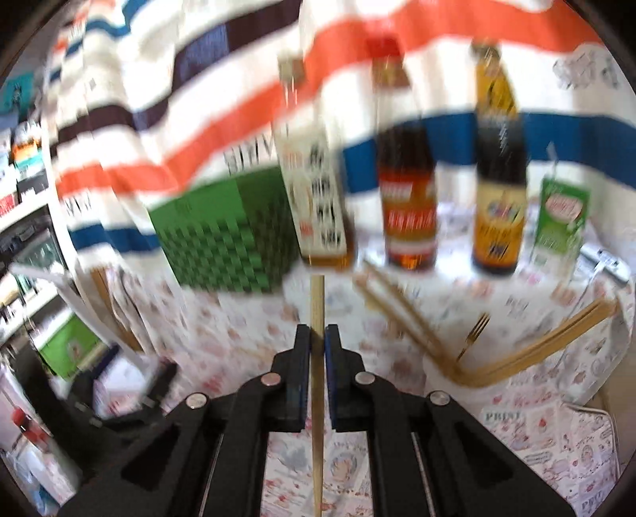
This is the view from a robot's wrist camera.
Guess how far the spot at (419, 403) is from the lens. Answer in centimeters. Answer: Around 6.9 centimeters.
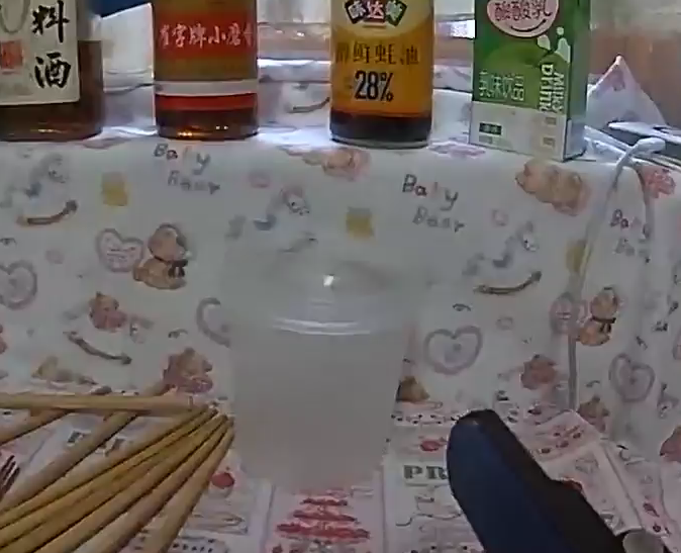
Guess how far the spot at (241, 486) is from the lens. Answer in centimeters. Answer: Around 28.1 centimeters.
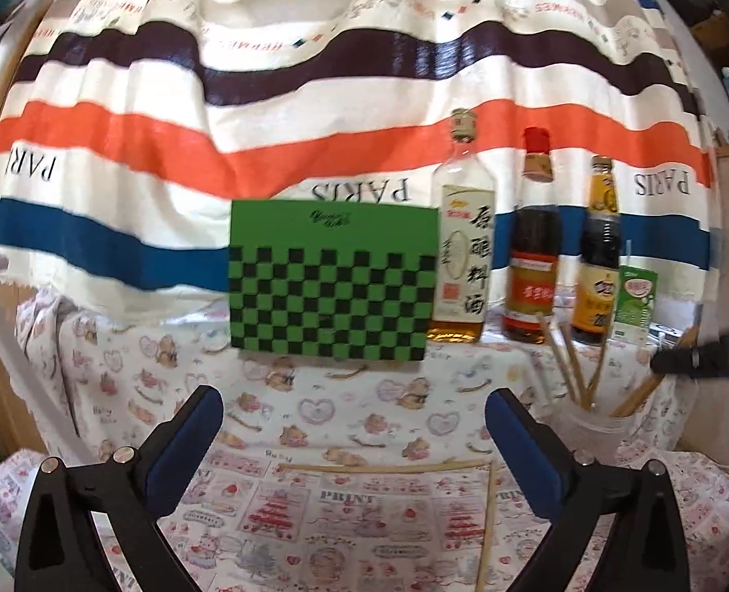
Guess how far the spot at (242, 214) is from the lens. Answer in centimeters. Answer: Around 23.6 centimeters.
